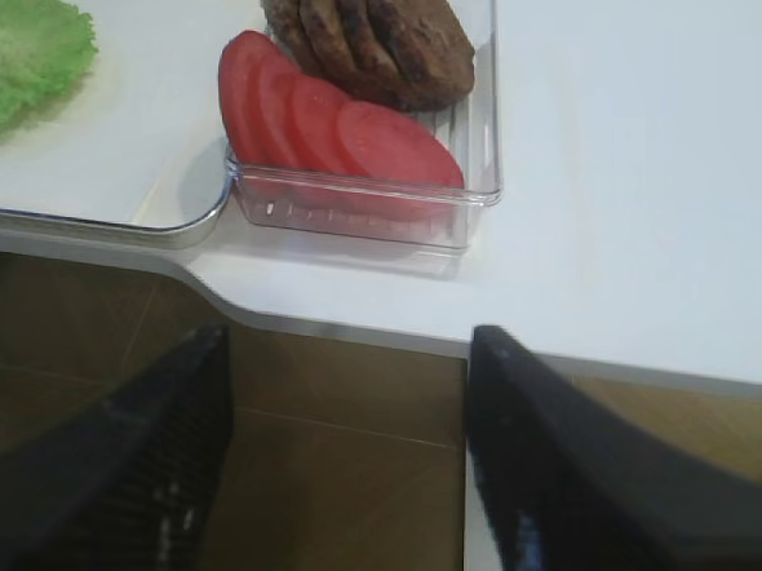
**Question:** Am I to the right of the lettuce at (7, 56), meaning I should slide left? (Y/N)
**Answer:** Y.

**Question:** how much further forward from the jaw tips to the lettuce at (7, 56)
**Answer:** About 284 millimetres along the axis.

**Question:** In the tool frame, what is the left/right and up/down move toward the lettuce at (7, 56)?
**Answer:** It's 200 millimetres to the left and 32 millimetres up.

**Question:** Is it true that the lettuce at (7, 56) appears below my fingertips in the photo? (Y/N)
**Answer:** N.

